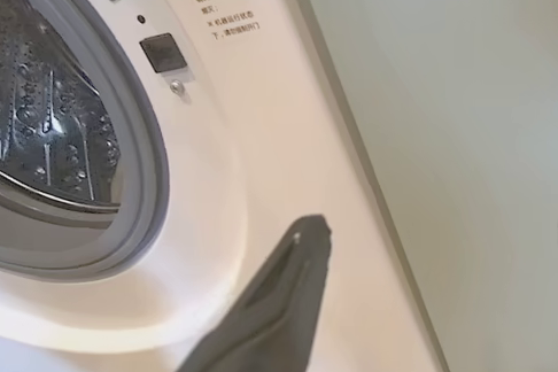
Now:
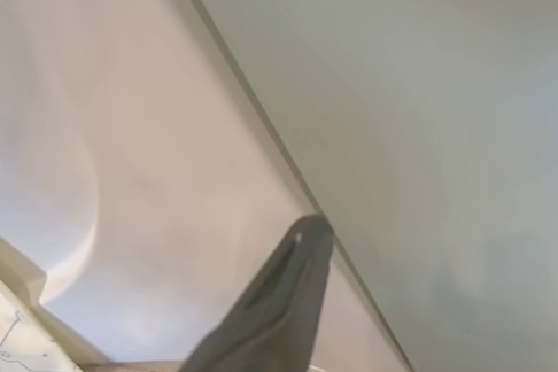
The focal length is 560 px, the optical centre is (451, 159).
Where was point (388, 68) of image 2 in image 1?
[476, 167]
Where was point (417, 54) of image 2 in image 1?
[497, 158]
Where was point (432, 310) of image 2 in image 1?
[492, 369]
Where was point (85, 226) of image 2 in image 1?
[227, 272]
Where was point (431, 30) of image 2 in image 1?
[508, 142]
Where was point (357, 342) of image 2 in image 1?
out of view
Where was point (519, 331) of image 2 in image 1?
out of view
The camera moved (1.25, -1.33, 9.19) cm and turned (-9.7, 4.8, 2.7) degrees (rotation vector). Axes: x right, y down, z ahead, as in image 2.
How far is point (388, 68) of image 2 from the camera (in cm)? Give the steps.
In image 1: (476, 167)
Lens distortion: small
Without the rotation = (476, 167) rotated by (9.7, -4.8, -2.7) degrees = (427, 71)
Parallax in x = 427 − 388 = 39 px
Pixels from centre = 427 − 451 = -24 px
Depth = (focal length × move right − pixels from centre × move ahead) ÷ parallax = (560 × 1.25 − (-24) × 9.19) ÷ 39 = (700 − (-220.56)) ÷ 39 = 920.56 ÷ 39 = 23.6 cm
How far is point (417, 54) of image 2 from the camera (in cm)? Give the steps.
In image 1: (497, 158)
Lens distortion: small
Without the rotation = (497, 158) rotated by (9.7, -4.8, -2.7) degrees = (448, 61)
Parallax in x = 448 − 417 = 31 px
Pixels from centre = 448 − 451 = -3 px
Depth = (focal length × move right − pixels from centre × move ahead) ÷ parallax = (560 × 1.25 − (-3) × 9.19) ÷ 31 = (700 − (-27.57)) ÷ 31 = 727.57 ÷ 31 = 23.5 cm
